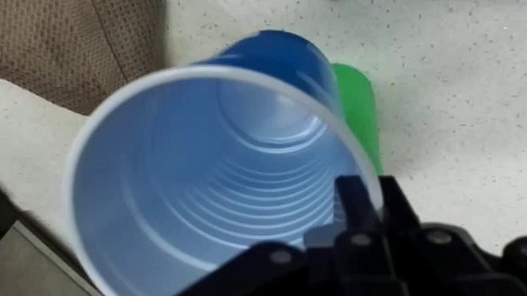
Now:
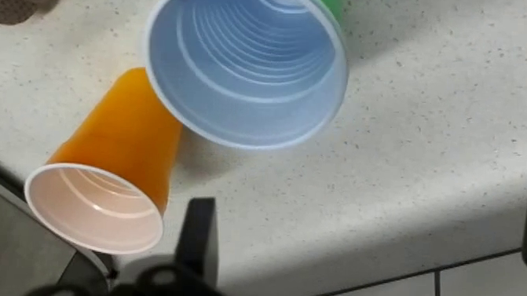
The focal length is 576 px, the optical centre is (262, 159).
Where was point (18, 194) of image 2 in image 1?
[52, 247]
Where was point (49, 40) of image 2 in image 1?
hidden
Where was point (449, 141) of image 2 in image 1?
hidden
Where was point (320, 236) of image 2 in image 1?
out of view
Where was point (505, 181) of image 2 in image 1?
hidden
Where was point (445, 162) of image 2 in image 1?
hidden
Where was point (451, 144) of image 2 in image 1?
hidden
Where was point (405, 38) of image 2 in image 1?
[419, 159]
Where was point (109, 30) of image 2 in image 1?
hidden
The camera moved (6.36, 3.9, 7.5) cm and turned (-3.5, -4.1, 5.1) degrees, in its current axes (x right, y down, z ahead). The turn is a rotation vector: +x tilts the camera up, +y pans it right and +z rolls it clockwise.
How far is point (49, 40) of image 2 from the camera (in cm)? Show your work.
Same point in image 1: hidden, so can't triangulate
Estimated depth ≈ 43.6 cm
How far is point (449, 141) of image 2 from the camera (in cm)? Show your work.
Same point in image 1: hidden, so can't triangulate
Estimated depth ≈ 43.4 cm
